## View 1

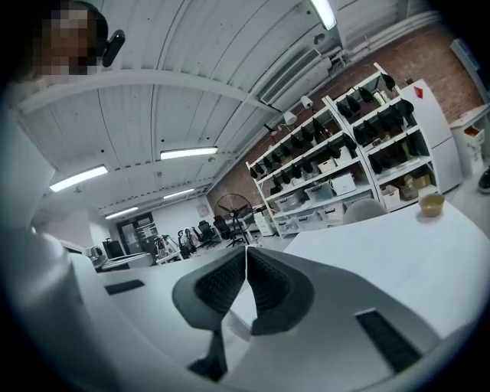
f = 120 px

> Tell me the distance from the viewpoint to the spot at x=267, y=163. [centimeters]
approximately 256 centimeters
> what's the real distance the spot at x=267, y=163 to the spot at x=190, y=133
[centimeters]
approximately 201 centimeters
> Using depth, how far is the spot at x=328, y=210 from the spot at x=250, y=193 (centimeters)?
approximately 302 centimeters
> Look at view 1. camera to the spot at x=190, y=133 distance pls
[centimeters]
approximately 249 centimeters
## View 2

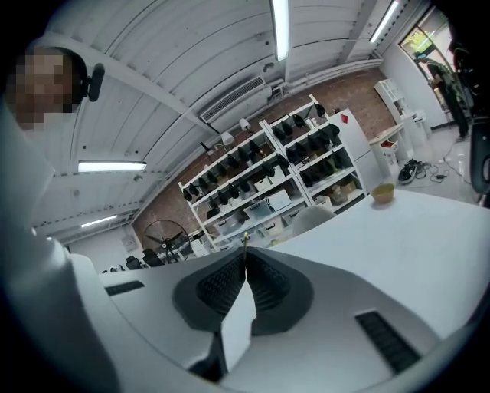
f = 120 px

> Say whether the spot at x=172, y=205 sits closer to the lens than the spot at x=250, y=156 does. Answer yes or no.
no
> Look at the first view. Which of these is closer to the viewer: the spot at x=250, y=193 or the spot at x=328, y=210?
the spot at x=328, y=210
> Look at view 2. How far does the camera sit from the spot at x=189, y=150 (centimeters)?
approximately 328 centimeters
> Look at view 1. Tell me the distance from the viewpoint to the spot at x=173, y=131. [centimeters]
approximately 217 centimeters
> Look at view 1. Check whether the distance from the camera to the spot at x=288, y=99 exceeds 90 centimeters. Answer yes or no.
yes
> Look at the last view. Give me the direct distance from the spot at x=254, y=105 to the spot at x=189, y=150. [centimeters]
approximately 231 centimeters
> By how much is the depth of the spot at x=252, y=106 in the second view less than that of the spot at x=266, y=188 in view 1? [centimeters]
151 centimeters
